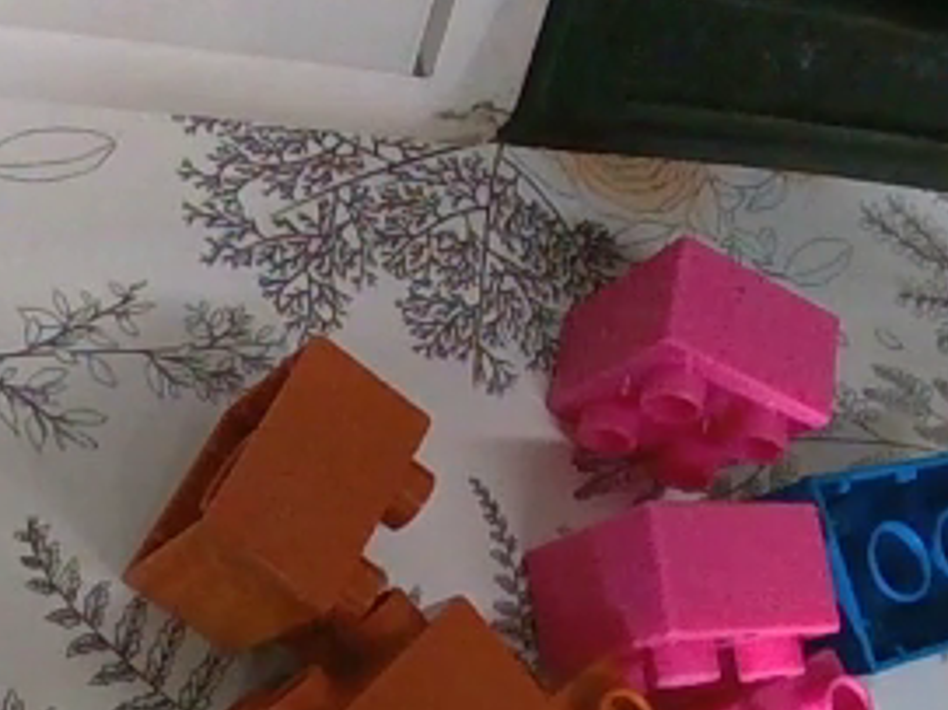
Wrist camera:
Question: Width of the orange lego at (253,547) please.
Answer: 0.041 meters

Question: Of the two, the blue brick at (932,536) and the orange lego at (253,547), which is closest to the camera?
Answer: The orange lego

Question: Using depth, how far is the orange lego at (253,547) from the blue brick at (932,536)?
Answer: 0.126 meters

